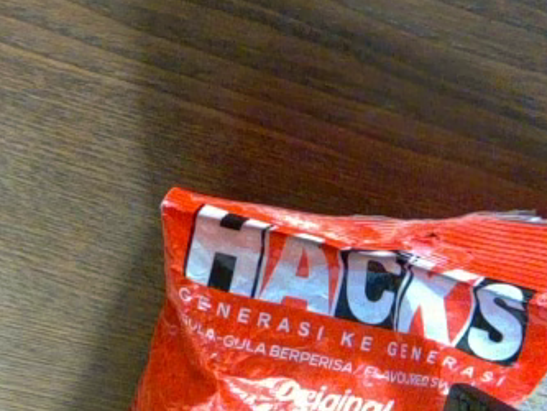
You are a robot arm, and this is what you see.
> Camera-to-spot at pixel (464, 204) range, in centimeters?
Roughly 14.7cm
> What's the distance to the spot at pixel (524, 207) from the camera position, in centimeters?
Roughly 15.0cm
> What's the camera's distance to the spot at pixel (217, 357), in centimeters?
Roughly 12.4cm
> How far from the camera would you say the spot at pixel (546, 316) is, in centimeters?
Roughly 14.1cm
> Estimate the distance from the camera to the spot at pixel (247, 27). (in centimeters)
Roughly 12.3cm
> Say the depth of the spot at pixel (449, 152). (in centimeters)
Roughly 14.1cm
